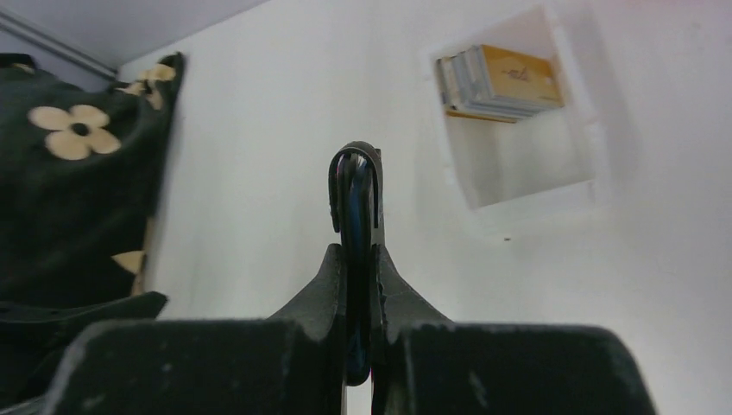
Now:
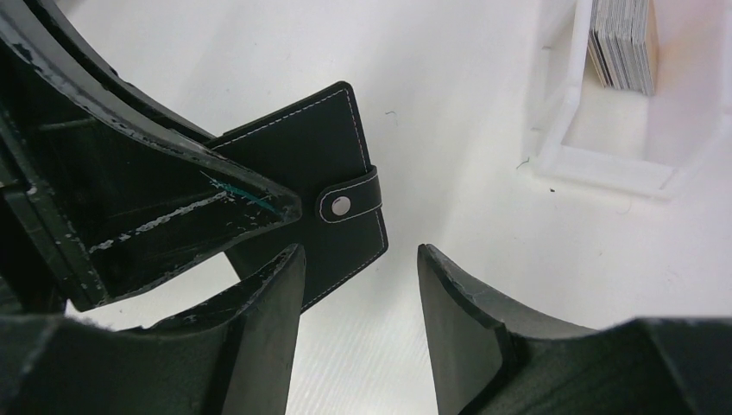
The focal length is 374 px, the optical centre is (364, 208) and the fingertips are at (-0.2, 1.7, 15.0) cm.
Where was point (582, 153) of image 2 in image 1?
[498, 206]
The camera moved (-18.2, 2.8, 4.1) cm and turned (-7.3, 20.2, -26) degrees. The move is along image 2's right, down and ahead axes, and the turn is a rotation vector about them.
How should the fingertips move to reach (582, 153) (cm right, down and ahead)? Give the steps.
In image 1: (498, 206)
Lens distortion: small
Corrected for the turn = (498, 206) rotated by (7.3, -20.2, 26) degrees = (364, 188)
Parallax in x = 364 - 582 = -218 px
Pixels from centre = 364 - 364 = 0 px
Depth = (focal length · move right - pixels from centre · move ahead) / parallax = (374 · (-18.2) - 0 · 4.1) / (-218) = (-6806.8 - 0) / (-218) = -6806.8 / (-218) = 31.2 cm
Right of the camera ≈ 18.3 cm
Down from the camera ≈ -4.7 cm
Offset = (right, down, depth) - fingertips = (18.3, -4.7, 31.2) - (-0.2, 1.7, 15.0) = (18.5, -6.4, 16.2) cm
Is that point where the fingertips would close? no
